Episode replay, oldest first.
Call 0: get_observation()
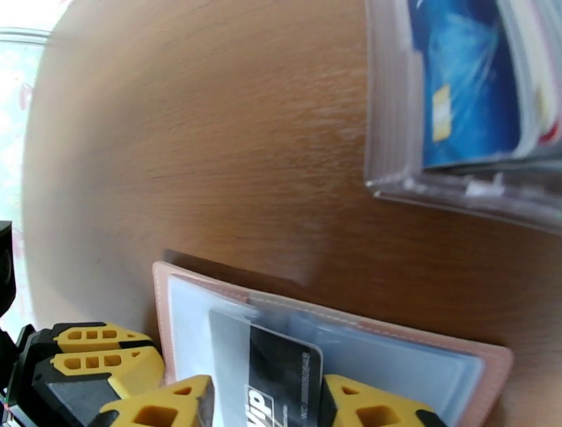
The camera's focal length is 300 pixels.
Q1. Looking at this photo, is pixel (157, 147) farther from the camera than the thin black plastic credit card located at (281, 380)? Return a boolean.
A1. true

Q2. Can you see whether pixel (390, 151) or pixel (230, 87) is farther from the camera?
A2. pixel (230, 87)

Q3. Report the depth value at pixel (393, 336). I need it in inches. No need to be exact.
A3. 4 inches

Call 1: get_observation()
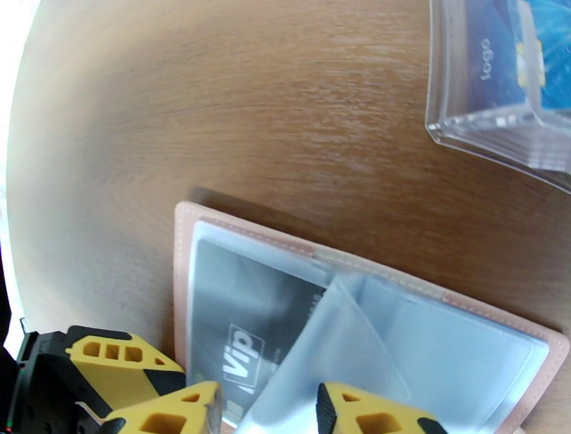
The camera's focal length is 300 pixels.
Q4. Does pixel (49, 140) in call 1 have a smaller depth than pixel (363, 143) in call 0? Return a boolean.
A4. false

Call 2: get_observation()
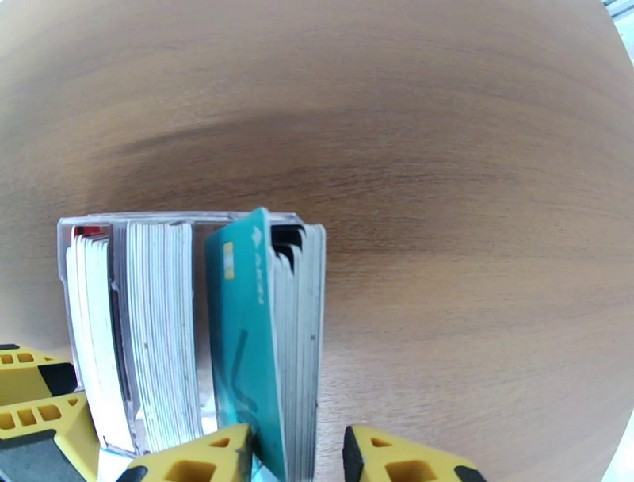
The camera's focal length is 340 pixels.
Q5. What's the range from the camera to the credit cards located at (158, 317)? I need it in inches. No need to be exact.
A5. 4 inches

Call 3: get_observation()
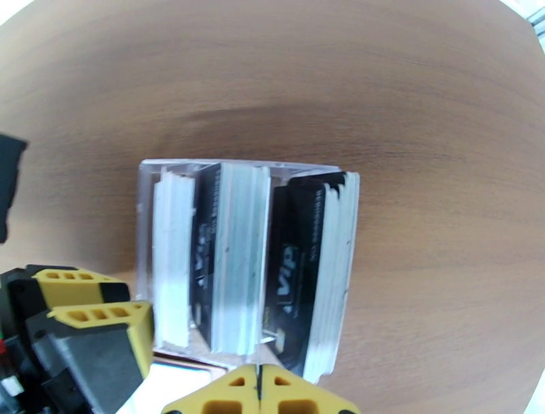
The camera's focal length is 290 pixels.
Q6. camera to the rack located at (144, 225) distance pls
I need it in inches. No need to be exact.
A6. 7 inches

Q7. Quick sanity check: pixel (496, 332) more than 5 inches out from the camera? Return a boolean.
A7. true

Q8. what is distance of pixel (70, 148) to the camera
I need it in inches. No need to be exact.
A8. 7 inches

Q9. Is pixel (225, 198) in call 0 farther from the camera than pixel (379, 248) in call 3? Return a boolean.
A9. false

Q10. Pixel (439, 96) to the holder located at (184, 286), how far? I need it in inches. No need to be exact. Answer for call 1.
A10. 5 inches

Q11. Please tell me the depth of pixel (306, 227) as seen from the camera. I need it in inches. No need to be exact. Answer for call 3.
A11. 5 inches

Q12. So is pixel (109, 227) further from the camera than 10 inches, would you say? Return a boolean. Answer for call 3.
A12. false

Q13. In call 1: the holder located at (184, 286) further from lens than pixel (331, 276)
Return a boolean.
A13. true

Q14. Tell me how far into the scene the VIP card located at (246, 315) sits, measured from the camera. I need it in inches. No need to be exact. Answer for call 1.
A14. 4 inches

